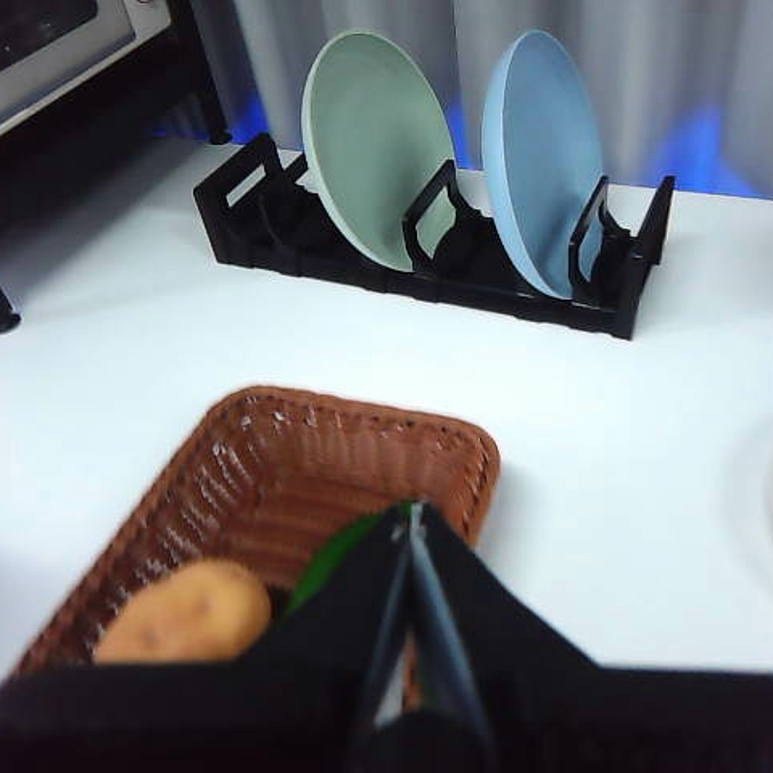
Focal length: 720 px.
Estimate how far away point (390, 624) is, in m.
0.094
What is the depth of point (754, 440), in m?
0.493
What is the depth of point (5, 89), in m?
0.643
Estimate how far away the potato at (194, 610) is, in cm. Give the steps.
True size ≈ 7.4 cm
Opposite edges: (120, 613), (271, 608)
Apparent size = √((271 - 120)² + (613 - 608)²) = 151 px
Distance from the camera = focal length × true size / apparent size = 720 × 7.4 / 151 = 35.3 cm
